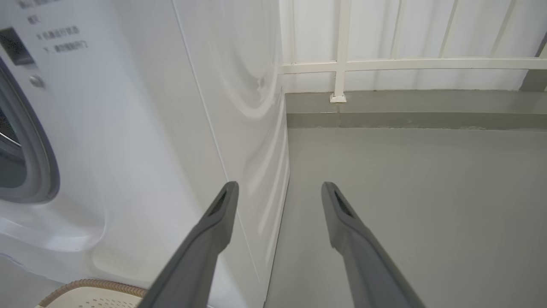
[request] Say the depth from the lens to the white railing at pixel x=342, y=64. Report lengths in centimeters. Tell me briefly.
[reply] About 97.7 cm.
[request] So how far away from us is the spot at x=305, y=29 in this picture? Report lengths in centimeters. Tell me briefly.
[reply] Roughly 99.8 cm.
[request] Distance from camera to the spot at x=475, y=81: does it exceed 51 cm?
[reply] yes
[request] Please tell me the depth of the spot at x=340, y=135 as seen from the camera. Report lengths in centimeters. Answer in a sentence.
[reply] The depth is 95.3 cm.
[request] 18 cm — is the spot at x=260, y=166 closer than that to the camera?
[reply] no
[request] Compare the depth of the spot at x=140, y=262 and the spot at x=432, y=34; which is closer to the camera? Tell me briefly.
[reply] Looks like the spot at x=140, y=262.
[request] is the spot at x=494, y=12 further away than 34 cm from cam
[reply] yes
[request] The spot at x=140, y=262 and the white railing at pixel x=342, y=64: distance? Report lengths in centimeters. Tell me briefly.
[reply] approx 106.8 cm
